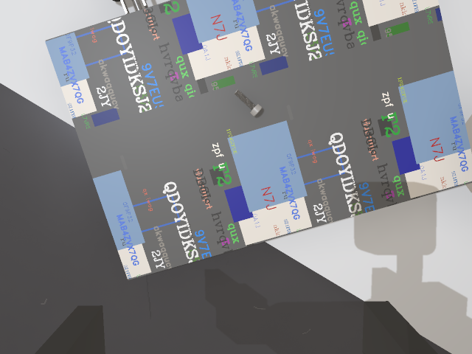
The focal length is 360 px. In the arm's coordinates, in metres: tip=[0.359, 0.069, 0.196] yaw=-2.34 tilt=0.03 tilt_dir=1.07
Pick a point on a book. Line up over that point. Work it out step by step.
Book: at (279, 166)
Where the gripper would land: (237, 239)
Error right in the image: about 0.029 m
Error up in the image: about 0.057 m
Image right, in the arm's axes = (cos(yaw), sin(yaw)) = (cos(-2.34), sin(-2.34)) = (-0.696, -0.718)
Image up, in the arm's axes = (-sin(yaw), cos(yaw)) = (0.718, -0.696)
Move = error right * image right + error up * image up = 0.029 * (-0.696, -0.718) + 0.057 * (0.718, -0.696) = (0.021, -0.060) m
New position = tip + move = (0.359, 0.069) + (0.021, -0.060) = (0.380, 0.009) m
Length of the move = sqrt(0.021^2 + (-0.060)^2) = 0.064 m
Lined up before the move (within 0.02 m)? 0.064 >= 0.02, so no
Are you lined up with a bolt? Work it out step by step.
Bolt: at (248, 102)
Where the gripper would land: (237, 239)
Error right in the image: about 0.009 m
Error up in the image: about 0.097 m
Image right, in the arm's axes = (cos(yaw), sin(yaw)) = (cos(-2.34), sin(-2.34)) = (-0.696, -0.718)
Image up, in the arm's axes = (-sin(yaw), cos(yaw)) = (0.718, -0.696)
Move = error right * image right + error up * image up = 0.009 * (-0.696, -0.718) + 0.097 * (0.718, -0.696) = (0.063, -0.074) m
New position = tip + move = (0.359, 0.069) + (0.063, -0.074) = (0.422, -0.005) m
Length of the move = sqrt(0.063^2 + (-0.074)^2) = 0.097 m
Lined up (within 0.02 m)? 0.097 >= 0.02, so no
